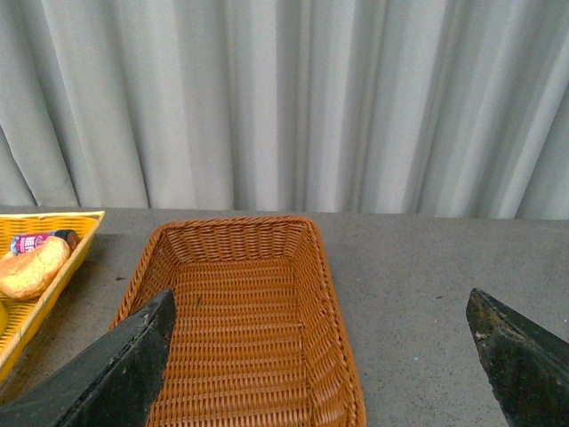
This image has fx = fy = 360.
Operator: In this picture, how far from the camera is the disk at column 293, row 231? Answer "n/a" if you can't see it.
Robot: n/a
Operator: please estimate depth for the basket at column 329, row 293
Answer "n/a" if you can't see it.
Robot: 16 in
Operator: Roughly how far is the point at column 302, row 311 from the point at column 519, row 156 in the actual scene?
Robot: 20 in
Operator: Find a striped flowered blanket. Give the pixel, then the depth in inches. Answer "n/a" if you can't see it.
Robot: n/a
